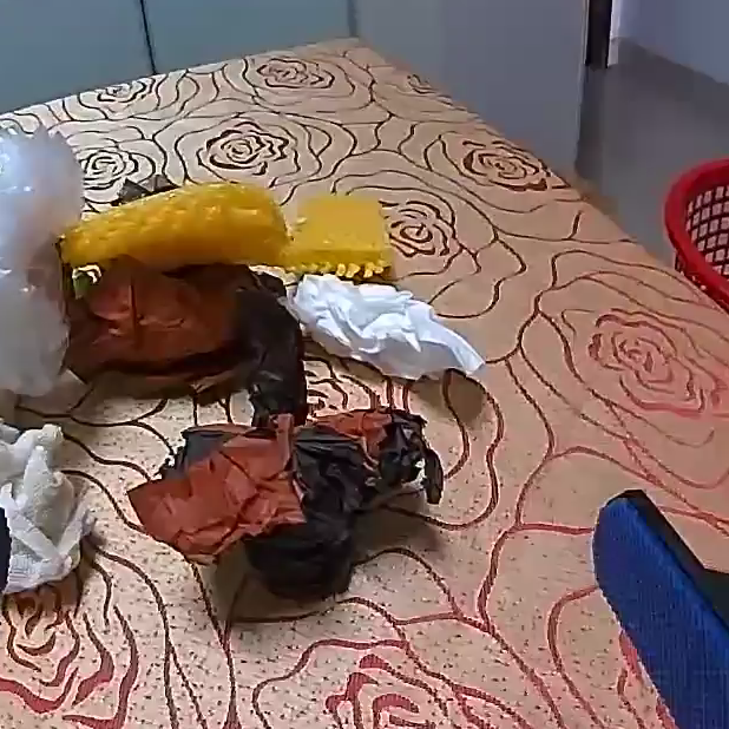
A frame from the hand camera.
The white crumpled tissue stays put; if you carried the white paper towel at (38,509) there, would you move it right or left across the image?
Right
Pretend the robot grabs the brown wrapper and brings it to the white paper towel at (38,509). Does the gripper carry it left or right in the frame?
Left
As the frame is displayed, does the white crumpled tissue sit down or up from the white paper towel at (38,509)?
Up
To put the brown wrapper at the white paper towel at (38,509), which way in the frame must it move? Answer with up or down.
Down
